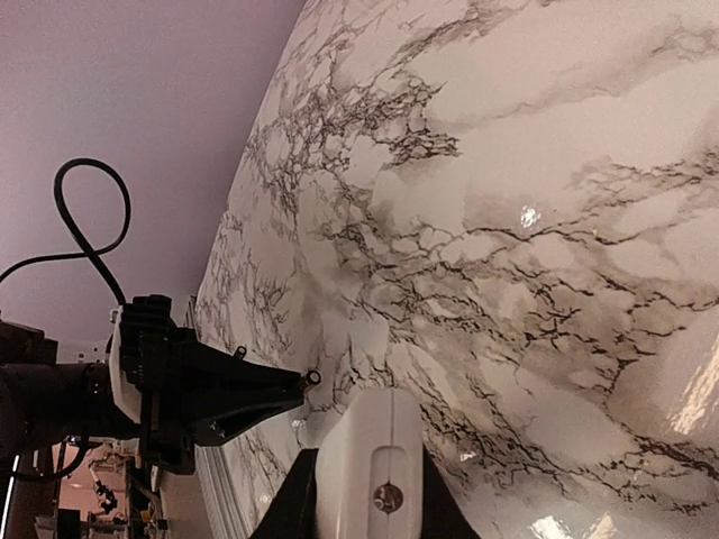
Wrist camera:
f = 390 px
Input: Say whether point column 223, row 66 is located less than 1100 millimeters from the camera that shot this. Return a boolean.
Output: True
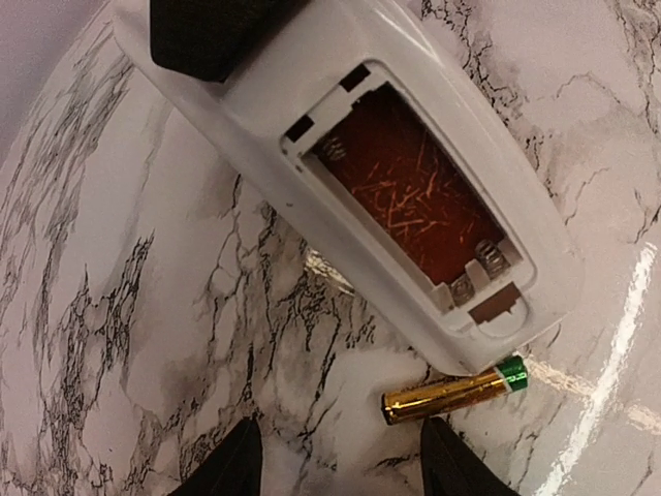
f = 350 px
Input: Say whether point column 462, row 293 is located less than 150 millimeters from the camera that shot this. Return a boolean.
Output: True
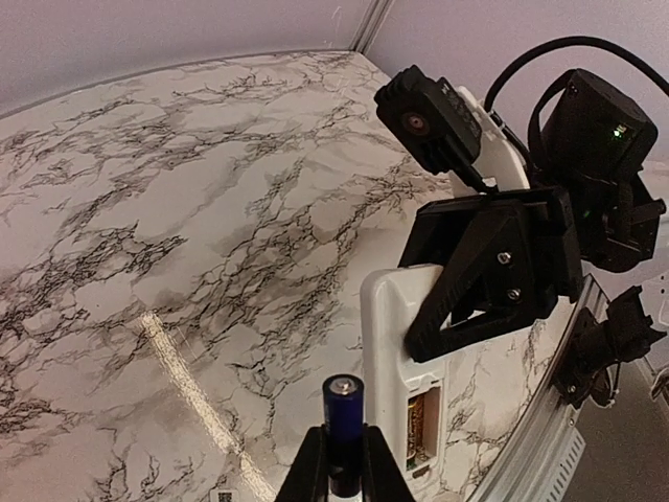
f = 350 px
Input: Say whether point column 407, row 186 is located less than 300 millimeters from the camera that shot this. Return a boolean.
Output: False
